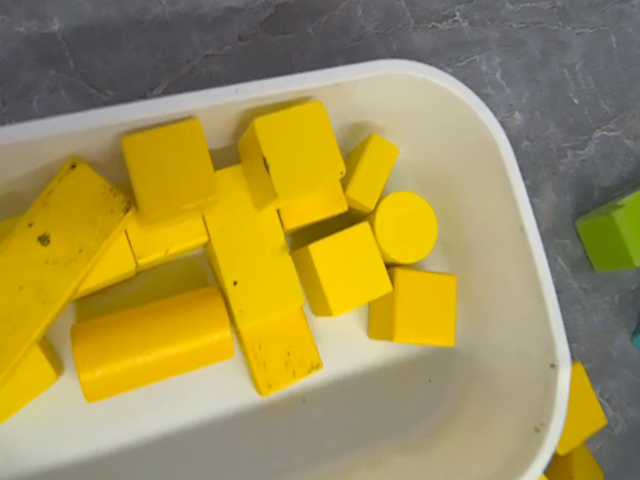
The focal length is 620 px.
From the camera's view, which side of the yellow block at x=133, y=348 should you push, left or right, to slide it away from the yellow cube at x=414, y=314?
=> right
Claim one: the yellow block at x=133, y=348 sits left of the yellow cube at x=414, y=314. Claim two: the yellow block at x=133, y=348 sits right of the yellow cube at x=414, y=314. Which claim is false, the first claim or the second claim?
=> the second claim
